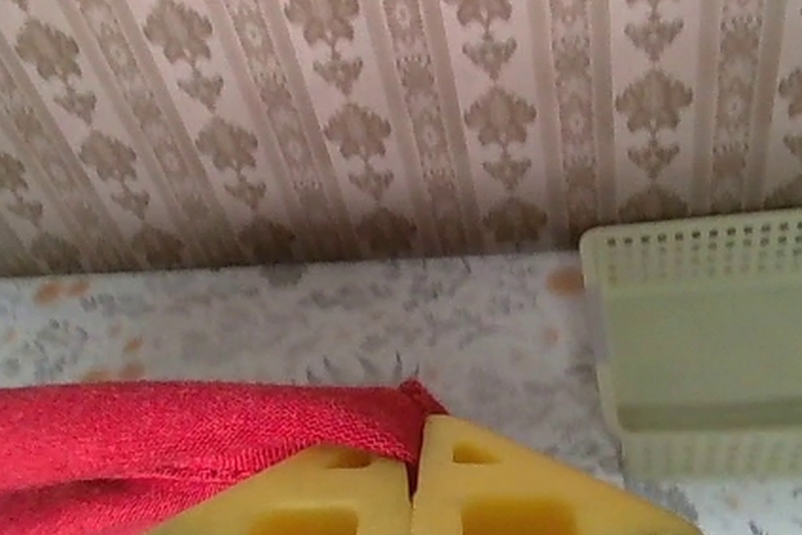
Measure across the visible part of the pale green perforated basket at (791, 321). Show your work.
Real span ~ 22.1 cm
Edge pixels: (788, 212), (796, 477)
Span in pixels = sqrt((796 - 788)**2 + (477 - 212)**2) = 265 px
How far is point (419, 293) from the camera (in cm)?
77.1
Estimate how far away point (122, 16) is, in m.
0.683
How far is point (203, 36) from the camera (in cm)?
68.8
